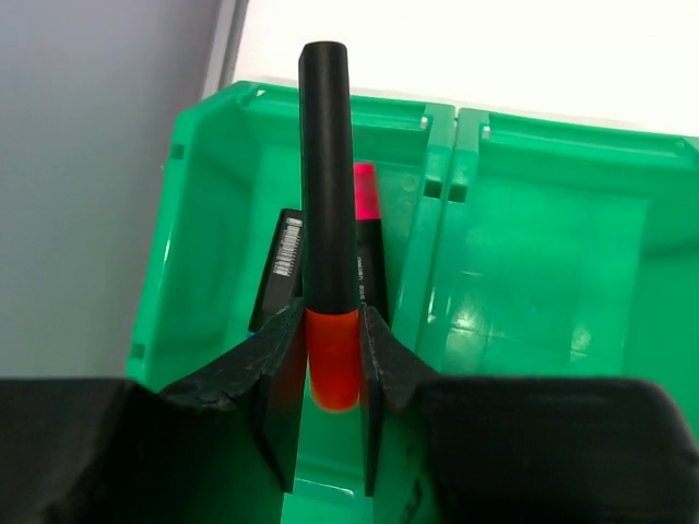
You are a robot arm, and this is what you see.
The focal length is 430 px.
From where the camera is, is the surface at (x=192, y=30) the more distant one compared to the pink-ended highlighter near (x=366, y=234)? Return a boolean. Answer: true
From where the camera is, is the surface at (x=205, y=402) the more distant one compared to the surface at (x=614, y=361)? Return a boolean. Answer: false
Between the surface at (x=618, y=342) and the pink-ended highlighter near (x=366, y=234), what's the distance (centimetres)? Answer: ~14.6 cm
